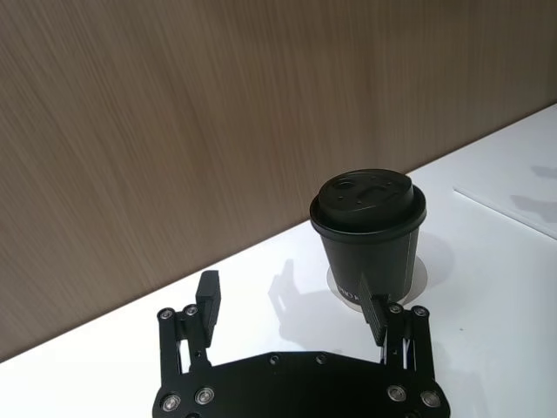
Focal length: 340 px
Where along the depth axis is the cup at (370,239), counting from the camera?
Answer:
The camera is 23 centimetres from the cup at (370,239).
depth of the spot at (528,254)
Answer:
I'd estimate 32 centimetres.
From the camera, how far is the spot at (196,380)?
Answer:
10 centimetres or so.
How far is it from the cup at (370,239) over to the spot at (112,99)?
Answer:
Somewhere around 25 centimetres.
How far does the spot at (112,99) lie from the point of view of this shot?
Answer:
It's roughly 30 centimetres from the lens.
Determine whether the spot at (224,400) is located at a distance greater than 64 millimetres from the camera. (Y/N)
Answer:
Y
